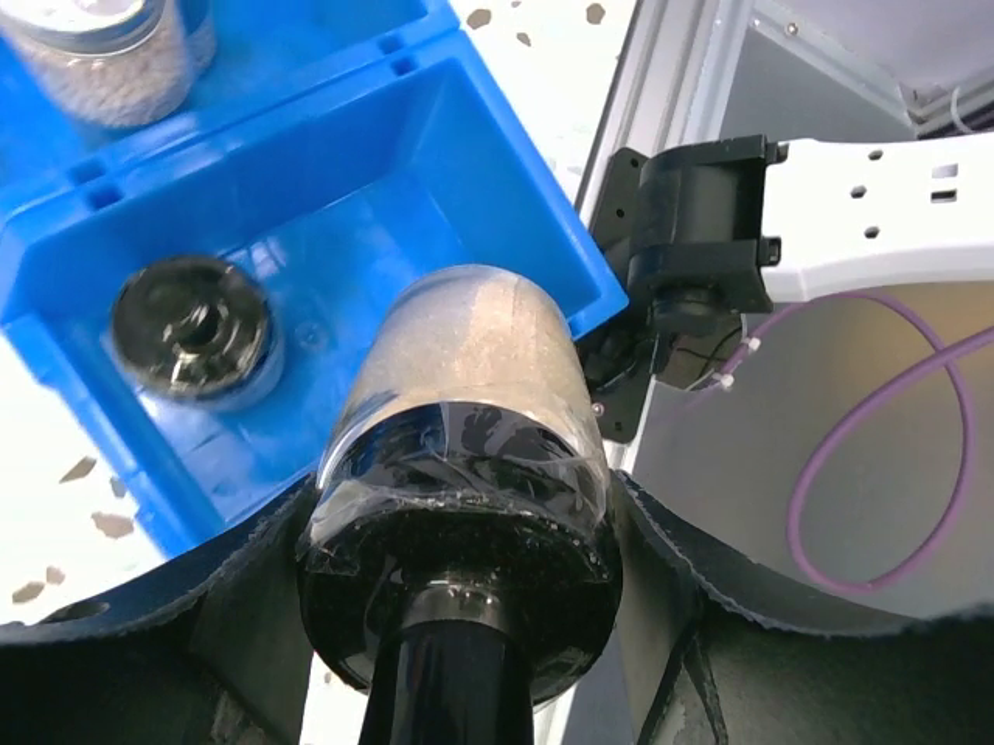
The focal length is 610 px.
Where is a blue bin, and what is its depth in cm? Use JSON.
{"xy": [350, 179], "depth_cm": 34.3}
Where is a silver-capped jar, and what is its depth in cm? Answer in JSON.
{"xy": [109, 58], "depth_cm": 20.6}
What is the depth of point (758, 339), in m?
0.452
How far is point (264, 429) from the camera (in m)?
0.336
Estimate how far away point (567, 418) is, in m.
0.123
